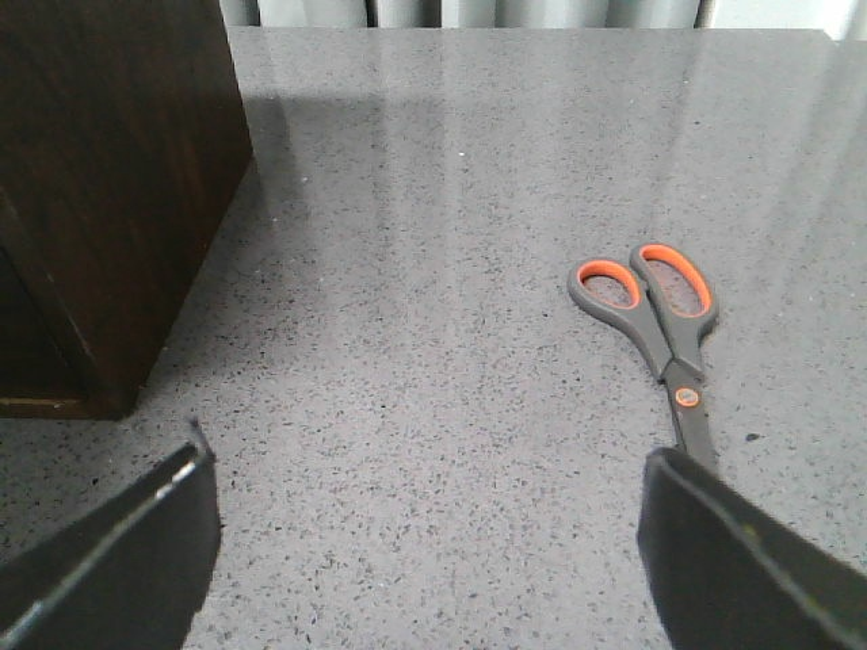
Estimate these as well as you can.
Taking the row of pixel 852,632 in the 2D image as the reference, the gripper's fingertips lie above it.
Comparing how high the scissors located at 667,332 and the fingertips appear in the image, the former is higher.
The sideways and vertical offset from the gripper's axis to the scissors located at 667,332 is 12.4 cm to the right and 6.4 cm down.
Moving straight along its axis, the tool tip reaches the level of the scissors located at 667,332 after 22.5 cm.
